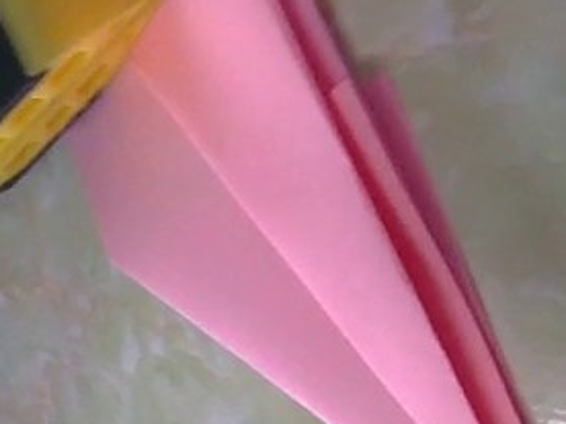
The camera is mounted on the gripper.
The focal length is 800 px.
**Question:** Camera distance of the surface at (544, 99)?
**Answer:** It's roughly 11.3 cm from the lens.

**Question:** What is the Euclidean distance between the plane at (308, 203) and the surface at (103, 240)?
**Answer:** approx 8.0 cm

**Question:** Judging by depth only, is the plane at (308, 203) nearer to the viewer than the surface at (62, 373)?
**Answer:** Yes.

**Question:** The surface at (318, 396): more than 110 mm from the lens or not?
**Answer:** Yes.

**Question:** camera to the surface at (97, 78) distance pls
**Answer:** Around 18.1 cm.

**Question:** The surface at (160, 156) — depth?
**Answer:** 18.4 cm.

